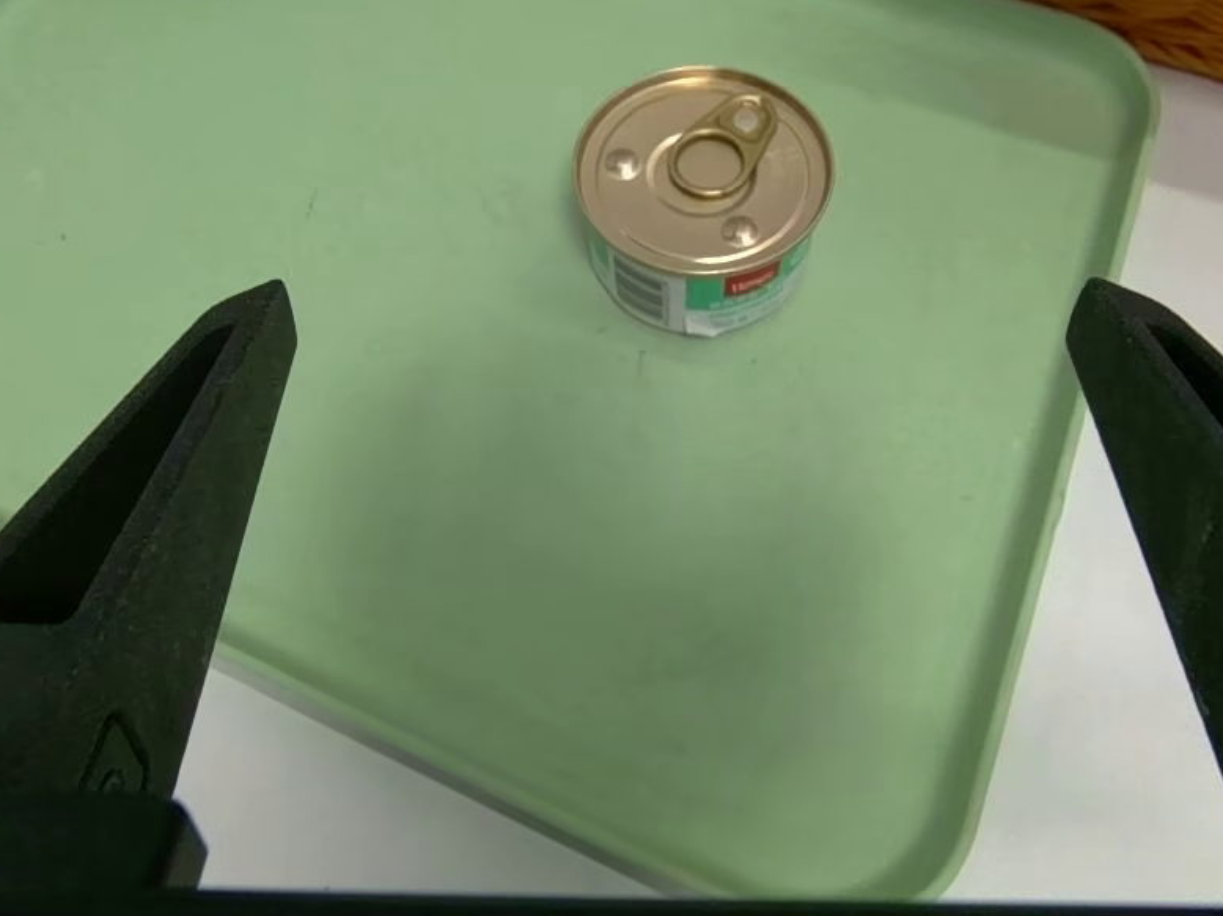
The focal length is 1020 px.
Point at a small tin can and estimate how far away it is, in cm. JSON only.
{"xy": [703, 159], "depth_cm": 26.8}
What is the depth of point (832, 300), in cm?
28.5
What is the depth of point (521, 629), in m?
0.25
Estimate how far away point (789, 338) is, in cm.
28.0
